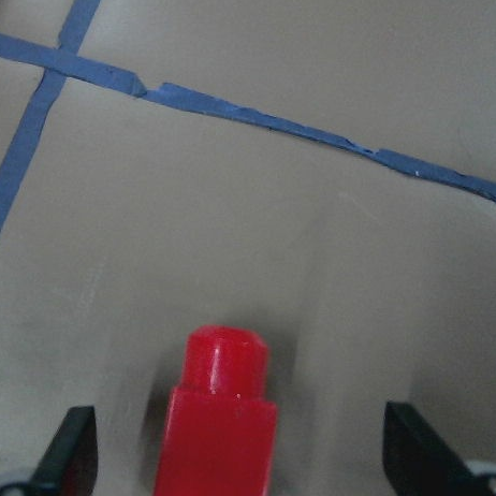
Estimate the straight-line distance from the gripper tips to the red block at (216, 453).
2.4 centimeters.
